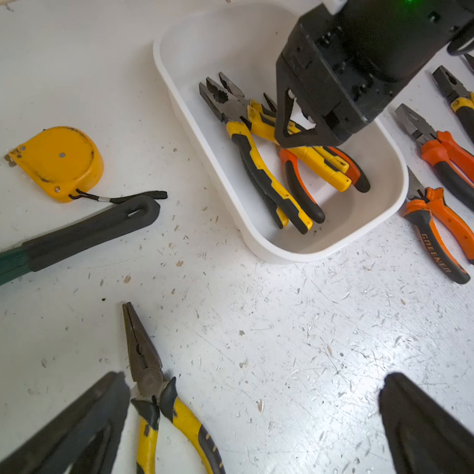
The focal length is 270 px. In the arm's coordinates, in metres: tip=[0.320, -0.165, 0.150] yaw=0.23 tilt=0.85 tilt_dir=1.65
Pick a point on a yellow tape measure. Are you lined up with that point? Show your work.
Yellow tape measure: pixel (58, 164)
Going straight down, the gripper lands at: (228, 361)
Error right in the image ≈ -0.153 m
Error up in the image ≈ 0.148 m
Image right, in the arm's axes = (cos(yaw), sin(yaw)) = (cos(0.23), sin(0.23)) = (0.974, 0.228)
Image up, in the arm's axes = (-sin(yaw), cos(yaw)) = (-0.228, 0.974)
Move = error right × image right + error up × image up = -0.153 × (0.974, 0.228) + 0.148 × (-0.228, 0.974) = (-0.183, 0.109) m
New position = tip + move = (0.320, -0.165) + (-0.183, 0.109) = (0.137, -0.056) m
Length of the move = √((-0.183)² + 0.109²) = 0.213 m
Lined up (within 0.02 m)? 0.213 ≥ 0.02, so no
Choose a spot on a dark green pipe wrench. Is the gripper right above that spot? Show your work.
Dark green pipe wrench: pixel (0, 267)
Going straight down, the gripper lands at: (228, 361)
Error right in the image ≈ -0.179 m
Error up in the image ≈ 0.065 m
Image right, in the arm's axes = (cos(yaw), sin(yaw)) = (cos(0.23), sin(0.23)) = (0.974, 0.228)
Image up, in the arm's axes = (-sin(yaw), cos(yaw)) = (-0.228, 0.974)
Move = error right × image right + error up × image up = -0.179 × (0.974, 0.228) + 0.065 × (-0.228, 0.974) = (-0.189, 0.022) m
New position = tip + move = (0.320, -0.165) + (-0.189, 0.022) = (0.131, -0.143) m
Length of the move = √((-0.189)² + 0.022²) = 0.190 m
Lined up (within 0.02 m)? 0.190 ≥ 0.02, so no
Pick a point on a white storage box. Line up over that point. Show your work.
White storage box: pixel (190, 53)
Going straight down, the gripper lands at: (228, 361)
Error right in the image ≈ -0.055 m
Error up in the image ≈ 0.287 m
Image right, in the arm's axes = (cos(yaw), sin(yaw)) = (cos(0.23), sin(0.23)) = (0.974, 0.228)
Image up, in the arm's axes = (-sin(yaw), cos(yaw)) = (-0.228, 0.974)
Move = error right × image right + error up × image up = -0.055 × (0.974, 0.228) + 0.287 × (-0.228, 0.974) = (-0.119, 0.267) m
New position = tip + move = (0.320, -0.165) + (-0.119, 0.267) = (0.201, 0.102) m
Length of the move = √((-0.119)² + 0.267²) = 0.292 m
Lined up before the move (within 0.02 m)? 0.292 ≥ 0.02, so no
